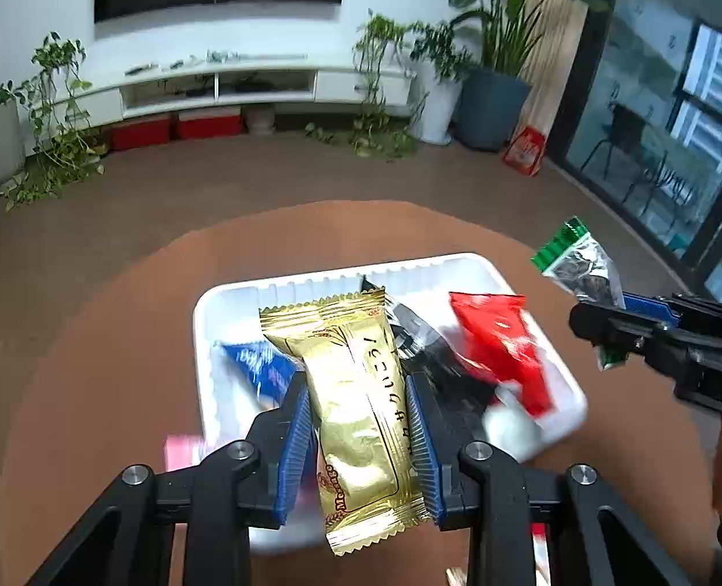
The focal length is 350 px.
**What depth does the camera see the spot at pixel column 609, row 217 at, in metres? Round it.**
It's about 2.13 metres away.

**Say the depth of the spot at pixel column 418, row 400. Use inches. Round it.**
Maybe 4 inches.

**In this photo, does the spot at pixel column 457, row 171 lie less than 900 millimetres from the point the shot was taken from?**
No.

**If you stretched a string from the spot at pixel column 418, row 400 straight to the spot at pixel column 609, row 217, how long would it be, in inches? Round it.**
Just about 110 inches.

